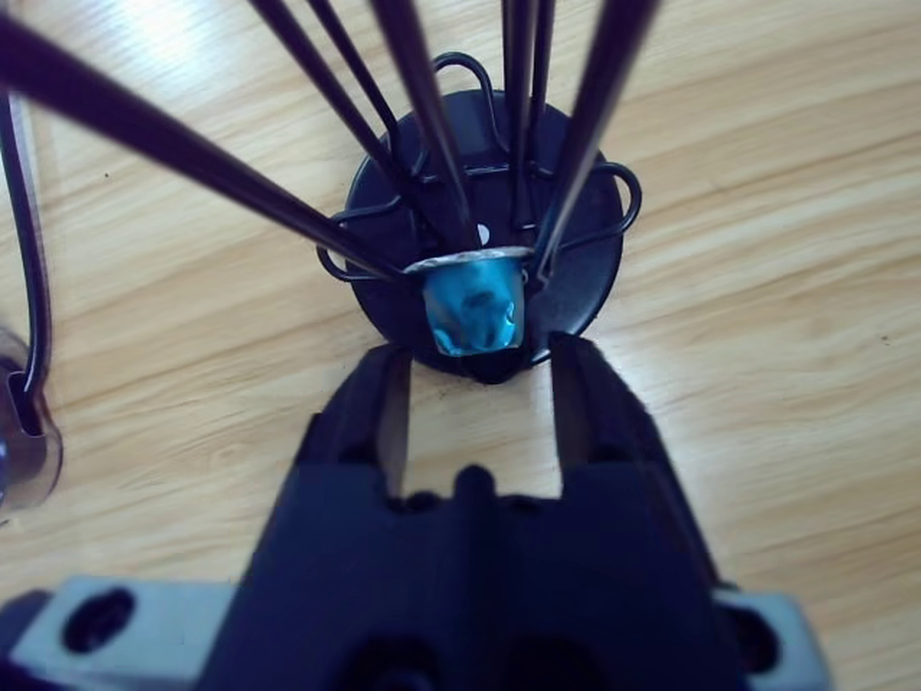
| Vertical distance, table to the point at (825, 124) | 0 in |
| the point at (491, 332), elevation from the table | 3 in |
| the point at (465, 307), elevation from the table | 3 in |
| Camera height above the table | 7 in |
